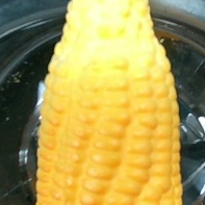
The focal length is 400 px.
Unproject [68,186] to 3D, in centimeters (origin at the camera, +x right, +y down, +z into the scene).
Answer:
(-0.9, 2.3, 10.8)

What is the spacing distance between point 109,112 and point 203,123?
0.617ft

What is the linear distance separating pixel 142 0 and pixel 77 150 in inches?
1.74

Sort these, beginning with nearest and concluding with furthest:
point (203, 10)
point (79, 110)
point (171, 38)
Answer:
point (79, 110) < point (203, 10) < point (171, 38)

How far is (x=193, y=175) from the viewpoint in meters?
0.29

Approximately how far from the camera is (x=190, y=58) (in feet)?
0.86

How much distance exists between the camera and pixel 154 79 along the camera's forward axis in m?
0.10

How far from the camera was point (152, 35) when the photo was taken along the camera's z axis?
110 mm

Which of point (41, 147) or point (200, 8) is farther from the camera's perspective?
point (200, 8)

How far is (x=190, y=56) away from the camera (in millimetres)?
262

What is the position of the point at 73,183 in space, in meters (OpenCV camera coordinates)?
(-0.008, 0.022, 0.107)

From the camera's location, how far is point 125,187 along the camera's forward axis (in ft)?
0.34

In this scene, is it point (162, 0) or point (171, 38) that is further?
point (171, 38)

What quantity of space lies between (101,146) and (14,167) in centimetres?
17.7

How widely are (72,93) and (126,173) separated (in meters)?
0.03

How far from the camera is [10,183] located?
0.27 m

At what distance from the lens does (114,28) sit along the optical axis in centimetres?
10.6
